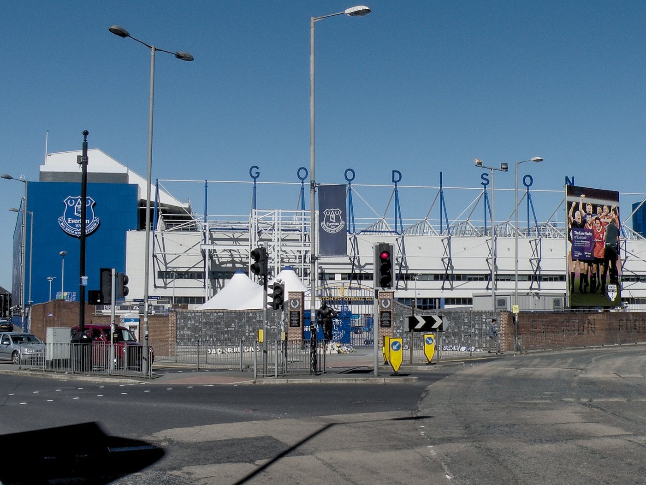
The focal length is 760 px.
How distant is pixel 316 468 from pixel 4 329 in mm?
71834

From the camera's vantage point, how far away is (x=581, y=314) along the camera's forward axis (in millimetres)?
46980

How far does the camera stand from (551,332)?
147 feet

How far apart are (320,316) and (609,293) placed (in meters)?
26.0

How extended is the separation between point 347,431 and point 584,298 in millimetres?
42173

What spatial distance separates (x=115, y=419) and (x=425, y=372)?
1418 cm

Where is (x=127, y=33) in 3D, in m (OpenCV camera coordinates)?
(-6.38, -6.80, 25.29)

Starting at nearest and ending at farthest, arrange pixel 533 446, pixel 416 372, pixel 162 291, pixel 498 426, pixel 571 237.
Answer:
1. pixel 533 446
2. pixel 498 426
3. pixel 416 372
4. pixel 571 237
5. pixel 162 291

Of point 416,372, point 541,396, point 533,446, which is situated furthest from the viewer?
point 416,372

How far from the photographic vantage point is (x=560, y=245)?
7410 centimetres

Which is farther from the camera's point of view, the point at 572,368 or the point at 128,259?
the point at 128,259

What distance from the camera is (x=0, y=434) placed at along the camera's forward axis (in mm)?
13169

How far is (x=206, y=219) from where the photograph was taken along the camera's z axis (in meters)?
69.2

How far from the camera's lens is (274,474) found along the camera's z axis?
9.39m

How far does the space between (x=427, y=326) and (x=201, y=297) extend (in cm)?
4815

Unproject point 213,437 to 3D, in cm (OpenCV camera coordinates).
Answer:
(-172, 308, 1216)

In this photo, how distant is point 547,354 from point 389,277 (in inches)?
754

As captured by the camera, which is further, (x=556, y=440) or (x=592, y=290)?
(x=592, y=290)

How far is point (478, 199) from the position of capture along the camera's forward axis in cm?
6977

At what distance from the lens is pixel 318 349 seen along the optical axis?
26.9 metres

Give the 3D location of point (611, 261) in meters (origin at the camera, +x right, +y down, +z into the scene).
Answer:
(20.46, 1.35, 53.20)

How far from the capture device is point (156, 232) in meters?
69.3

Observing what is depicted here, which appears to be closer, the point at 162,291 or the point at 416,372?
the point at 416,372
